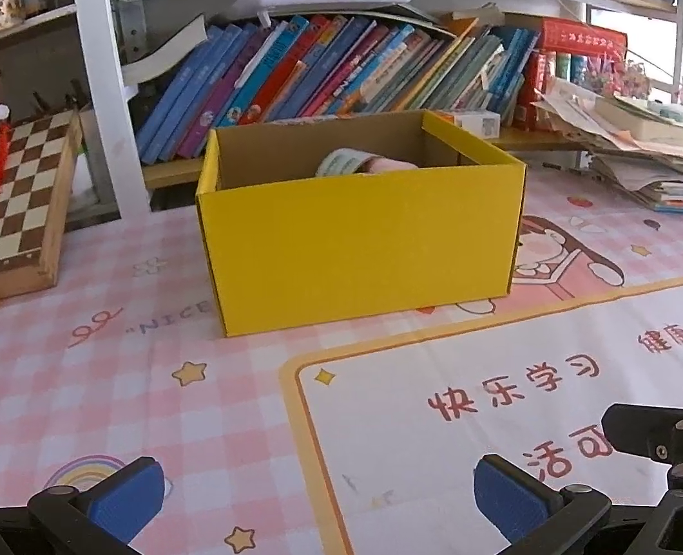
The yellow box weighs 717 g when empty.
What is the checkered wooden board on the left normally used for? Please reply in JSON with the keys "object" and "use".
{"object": "checkered wooden board", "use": "playing board games such as chess"}

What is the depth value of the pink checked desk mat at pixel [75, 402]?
11.8 inches

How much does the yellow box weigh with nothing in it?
717 g

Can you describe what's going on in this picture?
A robot gripper with blue pads reaches over a table covered with a pink checked cloth decorated with cartoons and Chinese writing. An open yellow box with something inside stands in the middle of the table. Behind it are a row of leaning books and a pile of papers, with a checkered wooden board off to the left.

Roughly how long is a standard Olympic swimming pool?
50 metres

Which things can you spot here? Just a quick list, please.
Yellow box, books, checkered board, papers, tablecloth, gripper

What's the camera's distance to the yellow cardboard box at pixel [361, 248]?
13.4 inches

